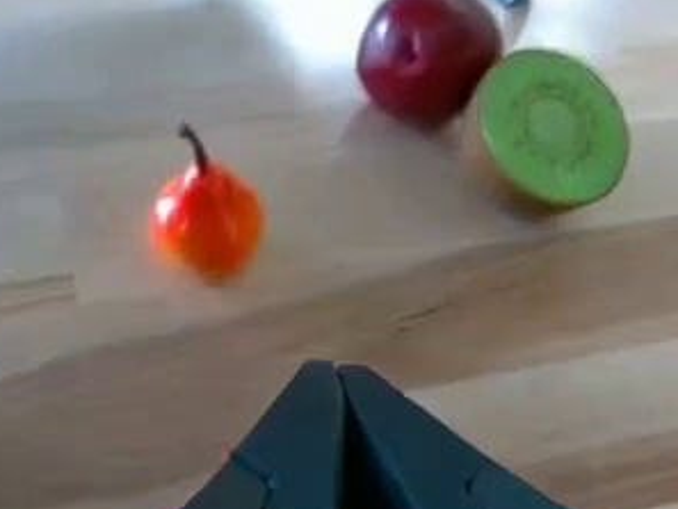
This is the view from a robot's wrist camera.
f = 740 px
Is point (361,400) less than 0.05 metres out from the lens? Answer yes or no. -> No
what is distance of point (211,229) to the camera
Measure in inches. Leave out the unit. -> 7.9
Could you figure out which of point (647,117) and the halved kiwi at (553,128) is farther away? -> point (647,117)
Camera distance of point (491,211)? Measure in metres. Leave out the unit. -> 0.250
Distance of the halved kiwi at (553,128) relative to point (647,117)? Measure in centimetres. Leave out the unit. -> 8.3
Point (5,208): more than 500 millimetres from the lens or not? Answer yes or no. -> No
